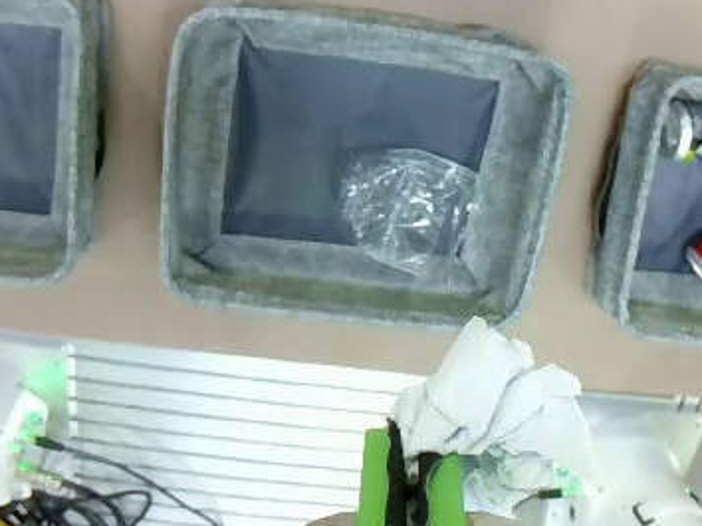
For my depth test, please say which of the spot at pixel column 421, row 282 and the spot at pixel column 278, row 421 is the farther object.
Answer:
The spot at pixel column 278, row 421.
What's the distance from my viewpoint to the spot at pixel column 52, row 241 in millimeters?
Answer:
580mm.
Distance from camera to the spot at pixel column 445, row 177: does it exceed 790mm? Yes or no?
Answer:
No.
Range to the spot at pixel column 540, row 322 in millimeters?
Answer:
653mm.
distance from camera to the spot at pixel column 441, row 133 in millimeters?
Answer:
575mm.
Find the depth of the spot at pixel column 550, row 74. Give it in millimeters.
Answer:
506mm.
